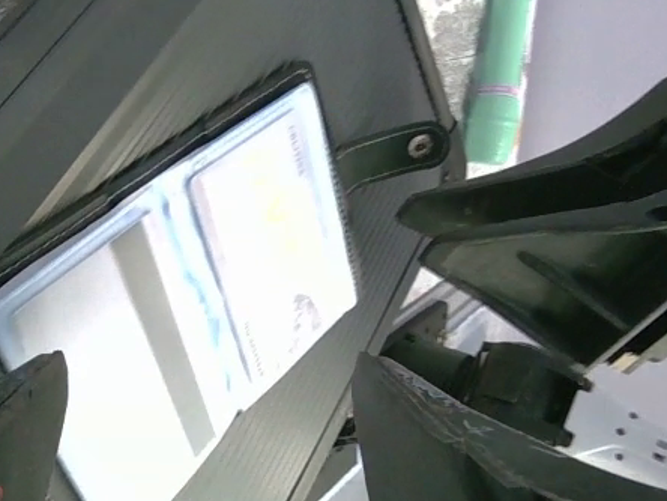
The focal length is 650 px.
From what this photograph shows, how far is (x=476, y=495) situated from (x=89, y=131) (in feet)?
0.436

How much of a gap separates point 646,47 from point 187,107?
2.211 feet

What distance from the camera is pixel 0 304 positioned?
14.2 centimetres

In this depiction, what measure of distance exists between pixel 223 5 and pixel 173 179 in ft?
0.193

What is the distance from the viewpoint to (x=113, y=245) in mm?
164

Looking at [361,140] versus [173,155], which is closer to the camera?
[173,155]

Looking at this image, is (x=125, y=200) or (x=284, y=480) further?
(x=284, y=480)

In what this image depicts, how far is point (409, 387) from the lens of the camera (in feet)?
0.392

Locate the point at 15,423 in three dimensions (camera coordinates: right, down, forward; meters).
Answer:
(-0.054, 0.029, 0.101)

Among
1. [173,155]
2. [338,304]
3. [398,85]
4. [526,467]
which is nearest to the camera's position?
[526,467]

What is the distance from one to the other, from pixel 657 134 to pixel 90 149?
0.707 ft

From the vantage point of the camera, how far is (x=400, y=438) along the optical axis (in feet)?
0.372

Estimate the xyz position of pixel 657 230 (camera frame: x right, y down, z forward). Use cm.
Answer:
(10.7, -0.6, 23.7)

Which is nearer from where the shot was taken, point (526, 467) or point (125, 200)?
point (526, 467)

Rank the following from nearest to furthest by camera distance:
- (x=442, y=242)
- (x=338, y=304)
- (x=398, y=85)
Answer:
1. (x=442, y=242)
2. (x=338, y=304)
3. (x=398, y=85)

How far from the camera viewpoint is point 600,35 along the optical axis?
29.70 inches

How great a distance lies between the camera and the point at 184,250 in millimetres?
186

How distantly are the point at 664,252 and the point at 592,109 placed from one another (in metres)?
0.574

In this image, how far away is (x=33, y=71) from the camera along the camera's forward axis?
187 millimetres

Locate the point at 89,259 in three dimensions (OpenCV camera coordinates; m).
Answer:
(-0.063, 0.002, 0.159)

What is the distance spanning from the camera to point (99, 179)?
0.557 ft

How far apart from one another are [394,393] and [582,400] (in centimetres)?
45.8

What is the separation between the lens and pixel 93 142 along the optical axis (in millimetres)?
166
